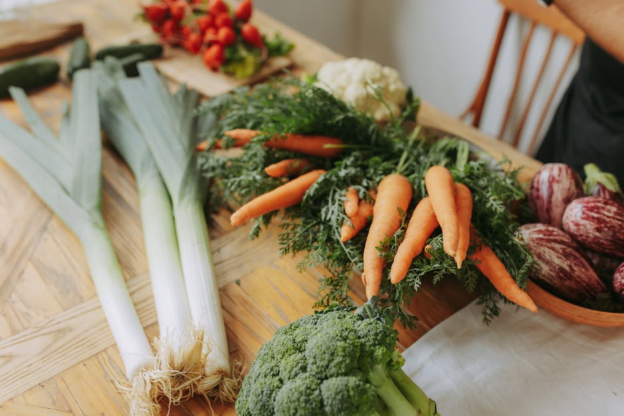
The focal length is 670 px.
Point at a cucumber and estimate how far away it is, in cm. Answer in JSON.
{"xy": [131, 50], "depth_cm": 128.2}
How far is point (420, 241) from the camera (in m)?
0.78
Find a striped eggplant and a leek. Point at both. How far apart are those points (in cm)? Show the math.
Striped eggplant: pixel (561, 264), depth ≈ 78.8 cm
Leek: pixel (189, 215), depth ≈ 92.3 cm
Gap in the image plane ≈ 46.3 cm
Depth gap = 92.3 - 78.8 = 13.5 cm
Straight-line distance = sqrt(gap in the image plane^2 + depth gap^2) = sqrt(46.3^2 + 13.5^2) = 48.2 cm
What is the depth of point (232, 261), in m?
0.91
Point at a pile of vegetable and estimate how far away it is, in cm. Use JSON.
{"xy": [371, 173], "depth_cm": 90.0}
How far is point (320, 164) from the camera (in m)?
0.95
